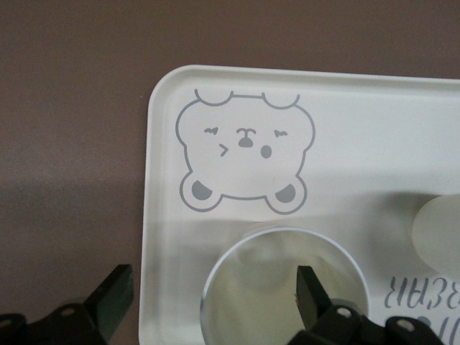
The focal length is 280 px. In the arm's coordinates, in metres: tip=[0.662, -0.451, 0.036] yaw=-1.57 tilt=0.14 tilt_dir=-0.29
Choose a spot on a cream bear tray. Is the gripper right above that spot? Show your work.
Cream bear tray: pixel (338, 156)
Where the gripper would land: (215, 272)
Error right in the image ≈ 0.094 m
Error up in the image ≈ 0.077 m
Image right, in the arm's axes = (cos(yaw), sin(yaw)) = (cos(-1.57), sin(-1.57)) = (0.001, -1.000)
Image up, in the arm's axes = (-sin(yaw), cos(yaw)) = (1.000, 0.001)
Move = error right * image right + error up * image up = 0.094 * (0.001, -1.000) + 0.077 * (1.000, 0.001) = (0.077, -0.094) m
Goal = tip + move = (0.662, -0.451) + (0.077, -0.094) = (0.739, -0.545) m
Length of the move = sqrt(0.077^2 + (-0.094)^2) = 0.122 m
Lined up (within 0.02 m)? 0.122 >= 0.02, so no
